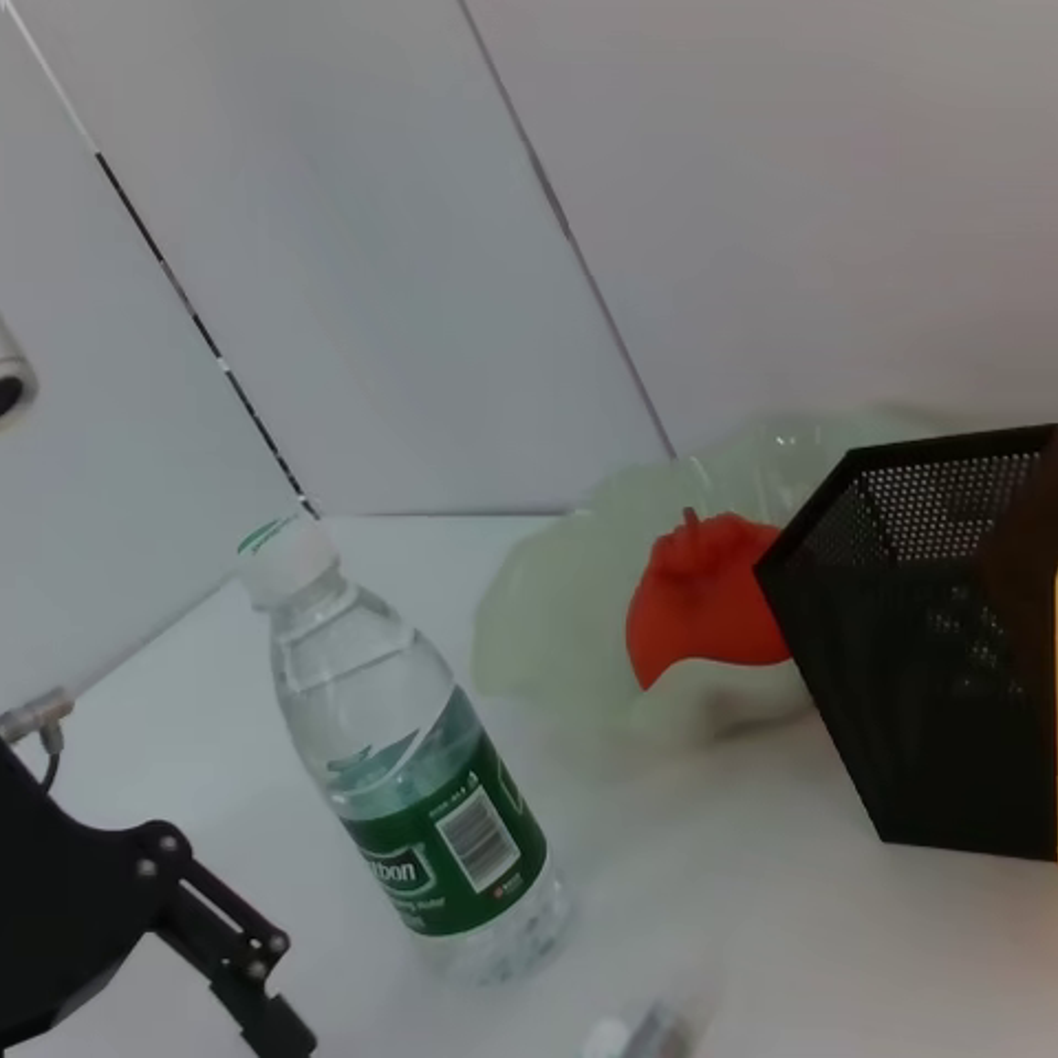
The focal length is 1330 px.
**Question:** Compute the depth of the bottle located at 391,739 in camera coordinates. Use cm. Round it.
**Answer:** 44

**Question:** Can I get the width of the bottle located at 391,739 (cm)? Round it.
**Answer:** 6

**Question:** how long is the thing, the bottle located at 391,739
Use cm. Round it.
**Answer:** 18

